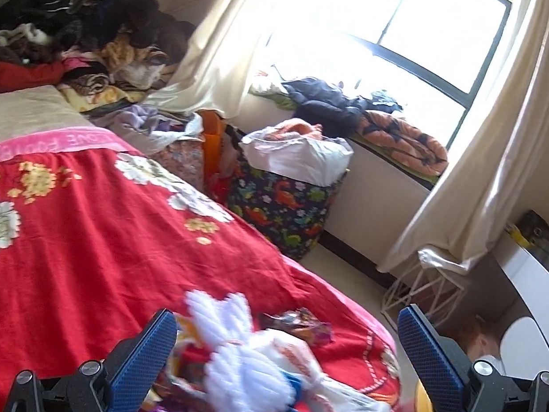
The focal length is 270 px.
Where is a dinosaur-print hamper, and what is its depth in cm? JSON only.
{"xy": [287, 210], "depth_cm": 119.5}
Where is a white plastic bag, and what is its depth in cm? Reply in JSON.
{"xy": [302, 158], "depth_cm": 108.8}
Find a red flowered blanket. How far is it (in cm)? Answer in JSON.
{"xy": [56, 250], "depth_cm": 22.6}
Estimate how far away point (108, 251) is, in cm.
27.6
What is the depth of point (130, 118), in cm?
103.8
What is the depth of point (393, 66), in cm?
172.3
